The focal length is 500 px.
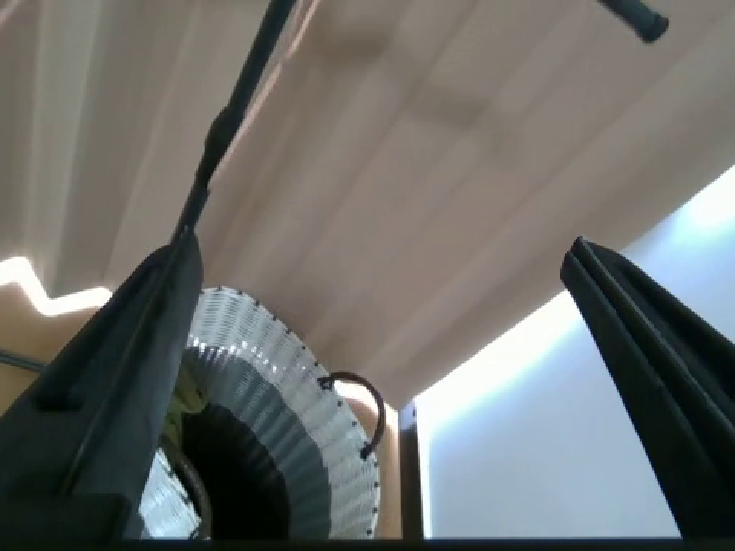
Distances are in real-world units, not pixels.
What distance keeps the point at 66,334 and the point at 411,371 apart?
85.8cm

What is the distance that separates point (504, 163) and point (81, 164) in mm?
776

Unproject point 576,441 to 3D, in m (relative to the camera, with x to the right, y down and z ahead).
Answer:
(0.383, 0.306, 0.924)

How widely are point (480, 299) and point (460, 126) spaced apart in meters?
0.447

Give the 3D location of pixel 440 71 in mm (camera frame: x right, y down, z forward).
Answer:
(117, -332, 811)

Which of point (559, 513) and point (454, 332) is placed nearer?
point (559, 513)

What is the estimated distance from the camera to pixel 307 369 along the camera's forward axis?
2.809 feet

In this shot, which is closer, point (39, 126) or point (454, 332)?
point (39, 126)

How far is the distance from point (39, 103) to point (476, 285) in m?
0.920

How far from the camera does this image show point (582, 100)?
0.836 m

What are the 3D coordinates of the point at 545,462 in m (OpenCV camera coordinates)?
(0.341, 0.361, 0.963)

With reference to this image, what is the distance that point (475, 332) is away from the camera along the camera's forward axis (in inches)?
47.95

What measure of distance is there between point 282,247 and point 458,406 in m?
0.580

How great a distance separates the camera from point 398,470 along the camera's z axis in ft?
4.340

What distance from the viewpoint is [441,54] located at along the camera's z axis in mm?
802

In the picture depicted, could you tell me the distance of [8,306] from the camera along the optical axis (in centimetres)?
98.3

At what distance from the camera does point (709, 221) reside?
881 millimetres

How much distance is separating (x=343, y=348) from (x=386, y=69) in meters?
0.752

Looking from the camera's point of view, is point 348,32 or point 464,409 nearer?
point 348,32

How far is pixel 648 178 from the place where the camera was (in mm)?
893

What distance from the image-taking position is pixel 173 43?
2.394 feet
